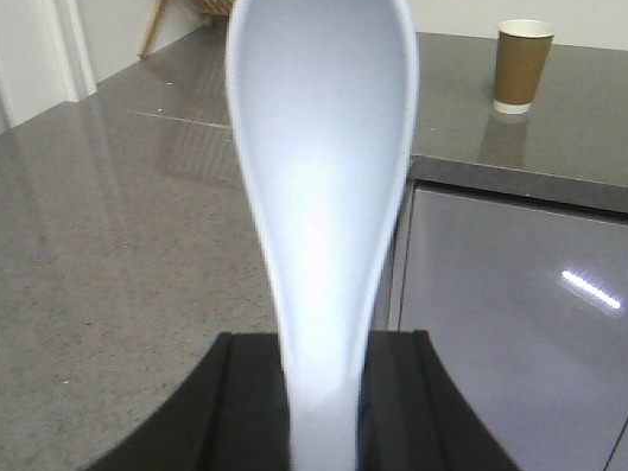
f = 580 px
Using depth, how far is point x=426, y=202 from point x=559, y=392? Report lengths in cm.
around 41.9 cm
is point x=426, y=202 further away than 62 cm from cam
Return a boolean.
true
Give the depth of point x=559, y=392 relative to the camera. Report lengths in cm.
around 101.2 cm
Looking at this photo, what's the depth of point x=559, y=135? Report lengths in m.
around 0.903 m
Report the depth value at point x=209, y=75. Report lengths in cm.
around 115.7 cm
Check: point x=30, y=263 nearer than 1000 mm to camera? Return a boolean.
true
